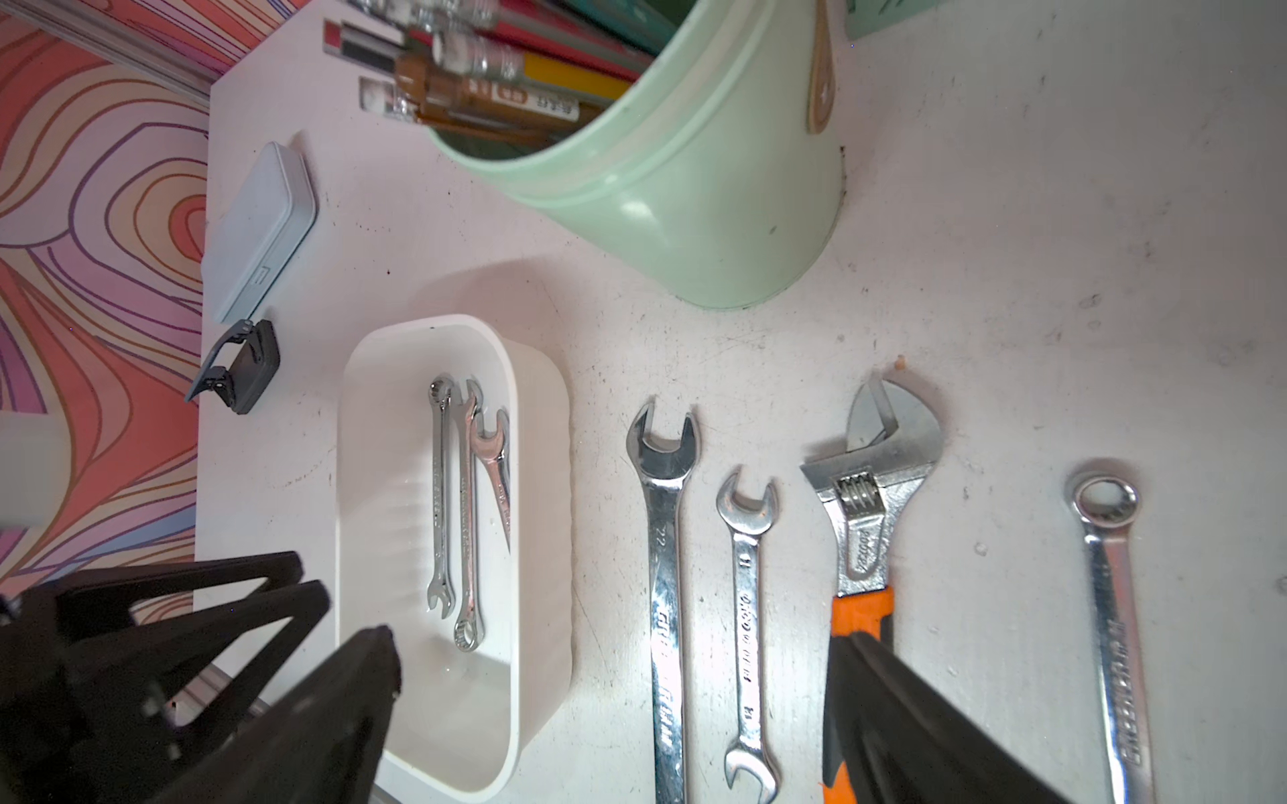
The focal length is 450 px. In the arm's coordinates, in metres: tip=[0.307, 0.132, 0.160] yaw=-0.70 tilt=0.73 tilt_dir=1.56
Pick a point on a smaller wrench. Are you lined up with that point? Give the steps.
Smaller wrench: at (440, 593)
Going straight down, the gripper lands at: (773, 533)
Gap right in the image ≈ -0.246 m
Gap up in the image ≈ -0.068 m
Image right, in the arm's axes = (cos(yaw), sin(yaw)) = (cos(-0.70), sin(-0.70)) = (0.765, -0.644)
Image up, in the arm's axes = (-sin(yaw), cos(yaw)) = (0.644, 0.765)
Move = gap right * image right + gap up * image up = -0.246 * (0.765, -0.644) + (-0.068) * (0.644, 0.765) = (-0.232, 0.106) m
Goal = tip + move = (0.307, 0.132) + (-0.232, 0.106) = (0.075, 0.238) m
Distance to move = sqrt((-0.232)^2 + 0.106^2) = 0.255 m
Lined up (within 0.02 m)? 0.255 >= 0.02, so no
